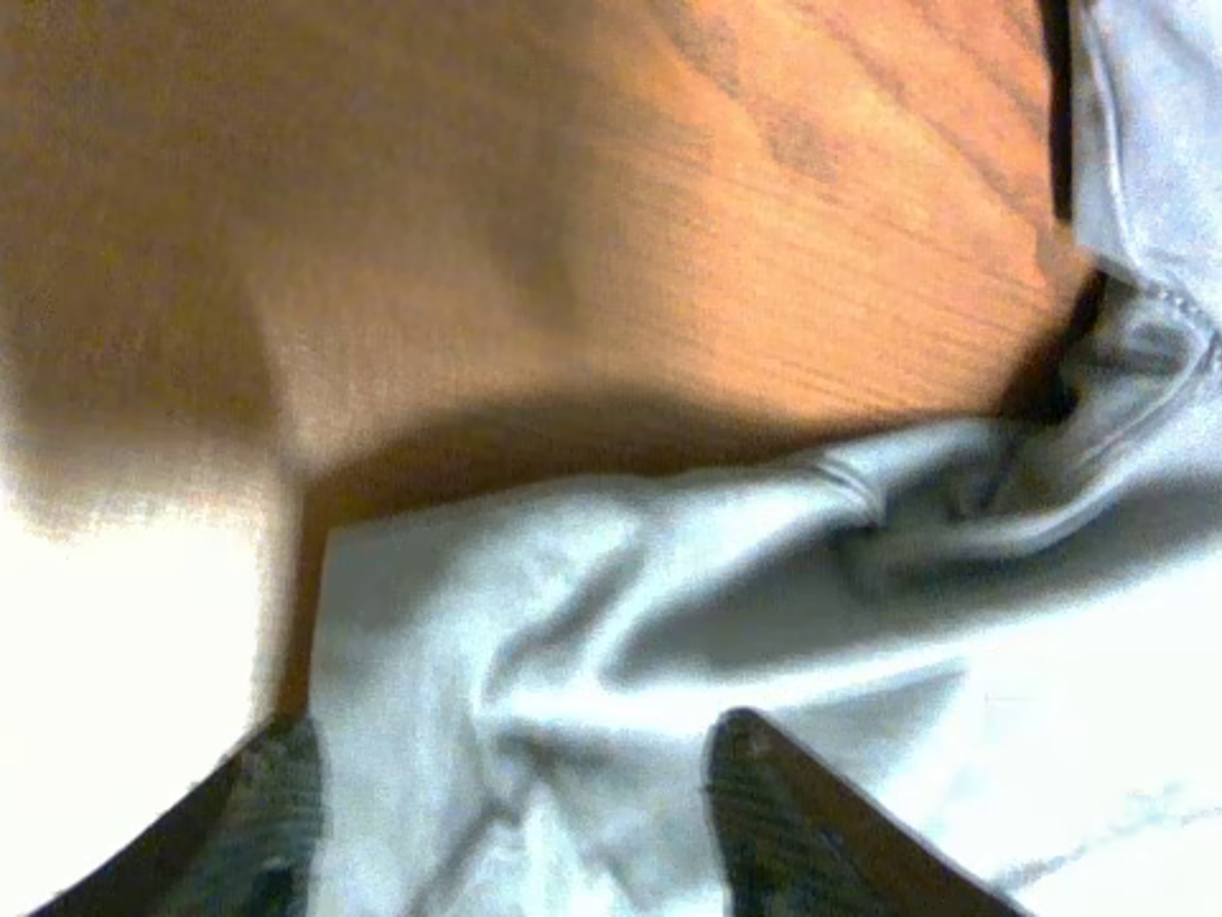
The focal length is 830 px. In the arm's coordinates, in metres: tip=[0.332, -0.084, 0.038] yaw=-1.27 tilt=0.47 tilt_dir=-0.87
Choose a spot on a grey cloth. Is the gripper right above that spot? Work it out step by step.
Grey cloth: pixel (1011, 607)
Spot straight below the gripper: (391, 593)
Error right in the image ~ 0.142 m
Error up in the image ~ -0.025 m
Image right, in the arm's axes = (cos(yaw), sin(yaw)) = (cos(-1.27), sin(-1.27)) = (0.296, -0.955)
Image up, in the arm's axes = (-sin(yaw), cos(yaw)) = (0.955, 0.296)
Move = error right * image right + error up * image up = 0.142 * (0.296, -0.955) + (-0.025) * (0.955, 0.296) = (0.018, -0.143) m
Target = tip + move = (0.332, -0.084) + (0.018, -0.143) = (0.350, -0.227) m
Length of the move = sqrt(0.018**2 + (-0.143)**2) = 0.144 m
Lined up (within 0.02 m)? 0.144 >= 0.02, so no
